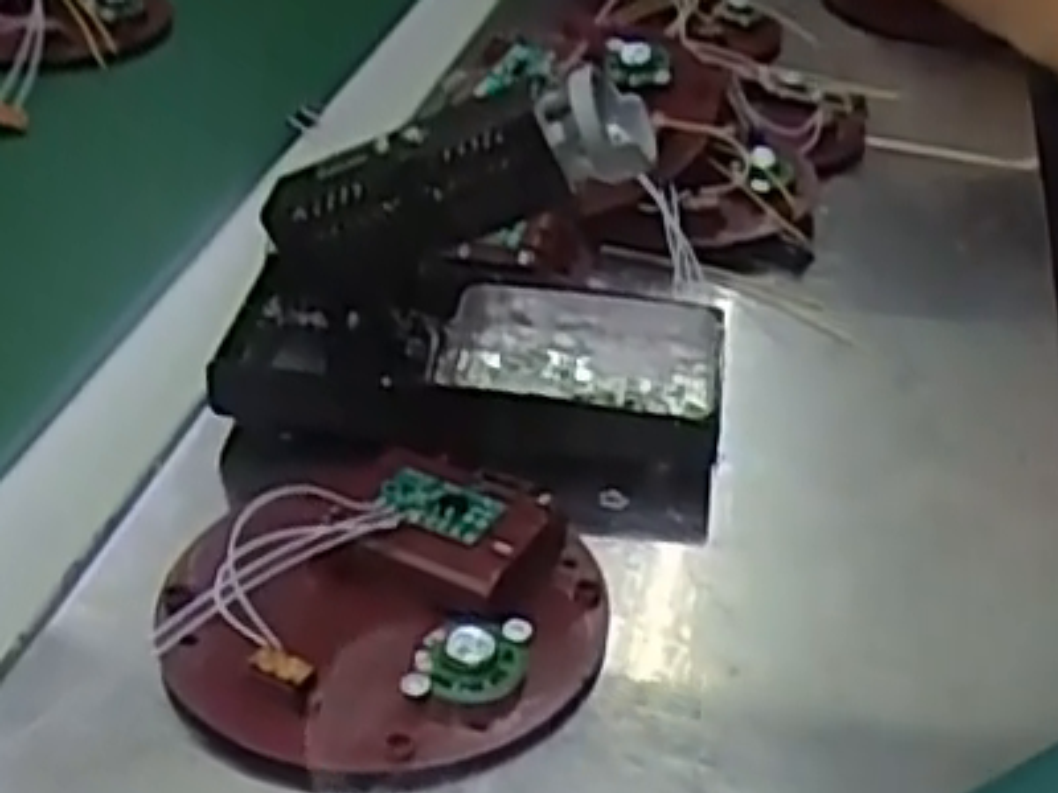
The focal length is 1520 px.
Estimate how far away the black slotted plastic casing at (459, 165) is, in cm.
48.8
